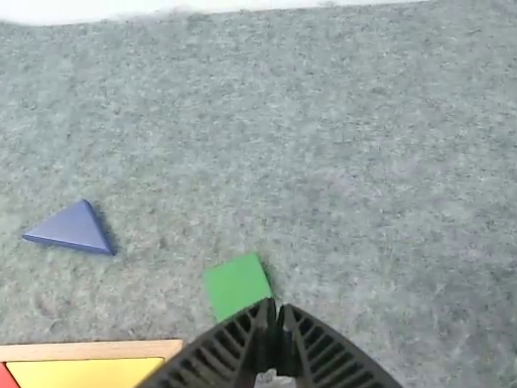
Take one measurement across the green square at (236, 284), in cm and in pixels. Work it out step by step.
True span ~ 3.7 cm
Opposite edges: (208, 297), (265, 273)
Span in pixels = sqrt((265 - 208)**2 + (297 - 273)**2) = 62 px
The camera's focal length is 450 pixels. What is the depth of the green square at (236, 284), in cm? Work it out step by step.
Depth = focal length * true span / span in pixels = 450 * 3.7 / 62 = 26.9 cm
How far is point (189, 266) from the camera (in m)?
0.295
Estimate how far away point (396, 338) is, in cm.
26.0
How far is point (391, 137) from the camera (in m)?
0.320
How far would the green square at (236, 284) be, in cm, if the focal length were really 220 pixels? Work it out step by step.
Depth = focal length * true span / span in pixels = 220 * 3.7 / 62 = 13.1 cm
